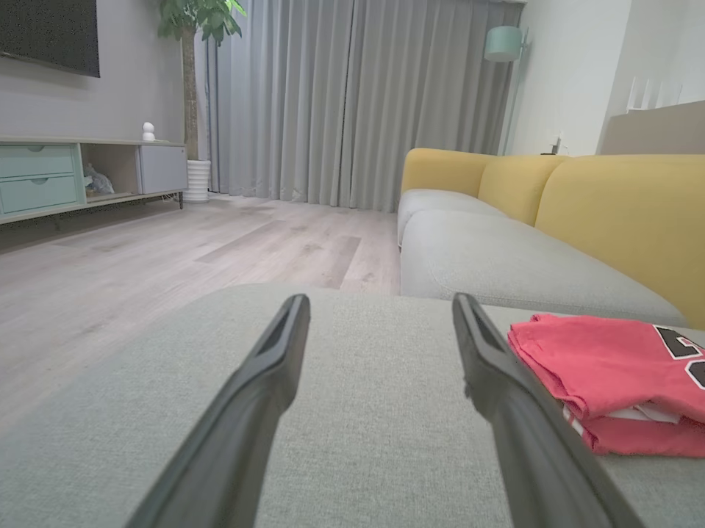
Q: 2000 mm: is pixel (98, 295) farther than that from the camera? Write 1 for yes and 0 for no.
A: 0
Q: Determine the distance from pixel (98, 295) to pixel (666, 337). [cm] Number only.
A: 158.4
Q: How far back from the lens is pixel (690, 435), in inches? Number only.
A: 9.7
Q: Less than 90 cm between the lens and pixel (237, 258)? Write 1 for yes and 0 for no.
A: 0
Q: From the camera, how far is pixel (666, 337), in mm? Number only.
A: 330
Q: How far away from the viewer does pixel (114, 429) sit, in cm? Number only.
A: 26.3
